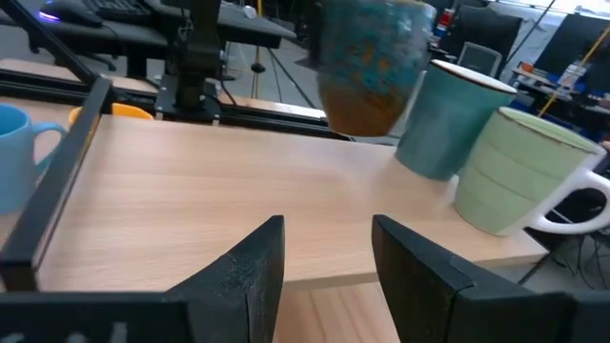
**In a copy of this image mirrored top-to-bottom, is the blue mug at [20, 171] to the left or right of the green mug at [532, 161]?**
left

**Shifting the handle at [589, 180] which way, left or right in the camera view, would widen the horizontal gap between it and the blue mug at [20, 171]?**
right

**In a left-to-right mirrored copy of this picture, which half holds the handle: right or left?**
left

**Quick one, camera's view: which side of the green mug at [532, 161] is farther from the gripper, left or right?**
right

